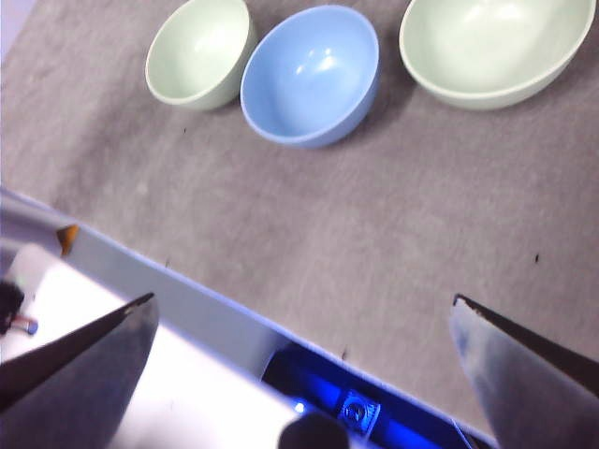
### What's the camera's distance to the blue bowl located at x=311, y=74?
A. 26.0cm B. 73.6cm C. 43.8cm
C.

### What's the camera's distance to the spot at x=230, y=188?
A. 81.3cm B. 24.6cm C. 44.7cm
C.

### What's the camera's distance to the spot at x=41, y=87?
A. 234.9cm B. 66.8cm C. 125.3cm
B.

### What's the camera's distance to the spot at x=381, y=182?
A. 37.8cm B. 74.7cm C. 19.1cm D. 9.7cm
A.

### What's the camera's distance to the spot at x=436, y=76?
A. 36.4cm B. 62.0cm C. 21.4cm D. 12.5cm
A.

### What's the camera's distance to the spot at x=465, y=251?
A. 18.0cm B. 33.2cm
B.

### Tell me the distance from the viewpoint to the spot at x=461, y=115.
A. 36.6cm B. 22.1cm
A.

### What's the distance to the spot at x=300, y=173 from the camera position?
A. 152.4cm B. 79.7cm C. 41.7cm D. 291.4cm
C.

